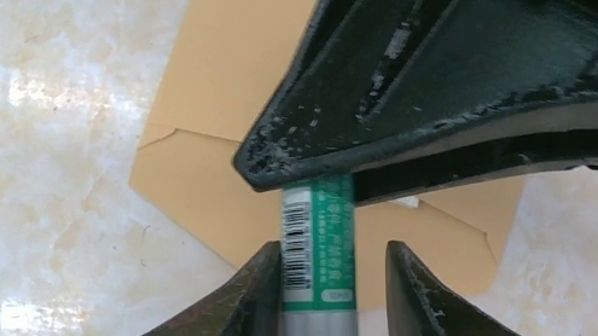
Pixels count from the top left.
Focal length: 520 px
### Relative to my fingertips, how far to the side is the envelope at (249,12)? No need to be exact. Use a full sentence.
In the left-right direction, the envelope at (249,12) is displaced from the claw by 5 centimetres to the left.

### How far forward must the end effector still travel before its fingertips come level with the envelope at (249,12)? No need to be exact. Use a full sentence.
The forward distance from the fingertips along the tool axis to the envelope at (249,12) is 17 centimetres.

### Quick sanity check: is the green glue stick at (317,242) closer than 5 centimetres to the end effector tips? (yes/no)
yes

